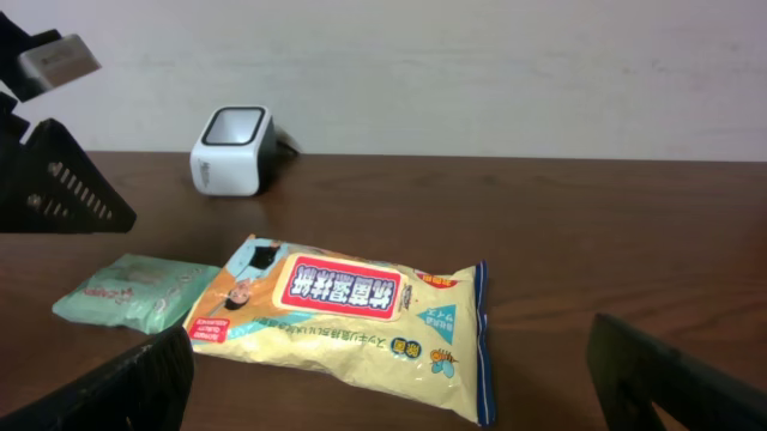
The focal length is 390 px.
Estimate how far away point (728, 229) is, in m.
0.408
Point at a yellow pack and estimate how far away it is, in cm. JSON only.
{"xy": [305, 307], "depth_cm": 27.1}
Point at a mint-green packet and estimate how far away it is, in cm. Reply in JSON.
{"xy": [139, 293], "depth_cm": 30.5}
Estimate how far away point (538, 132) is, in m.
0.562
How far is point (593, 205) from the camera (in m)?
0.458
